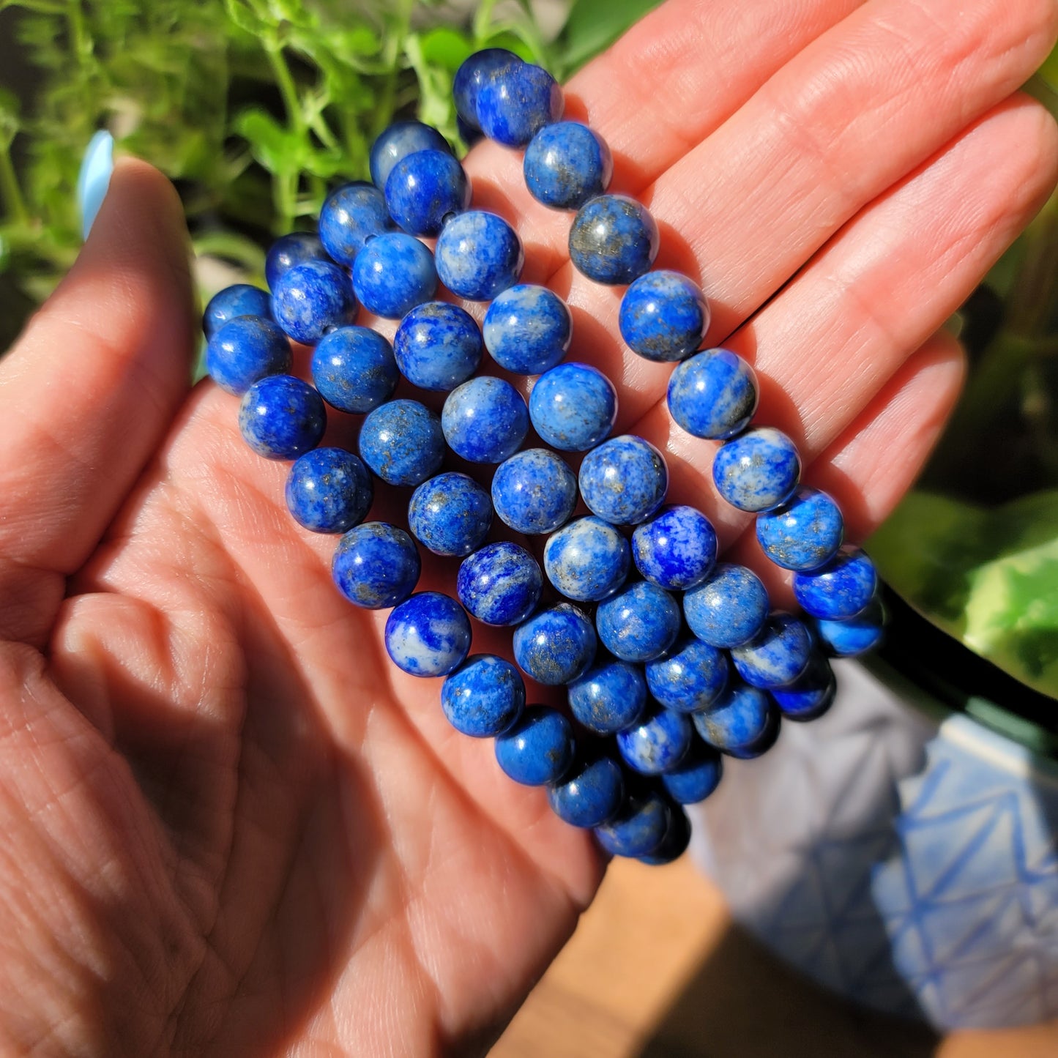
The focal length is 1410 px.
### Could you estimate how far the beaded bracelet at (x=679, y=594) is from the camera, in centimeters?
13.1 cm

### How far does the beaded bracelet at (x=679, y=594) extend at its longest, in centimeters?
6.3 cm

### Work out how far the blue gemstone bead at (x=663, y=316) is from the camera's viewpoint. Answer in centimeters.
12.5 cm

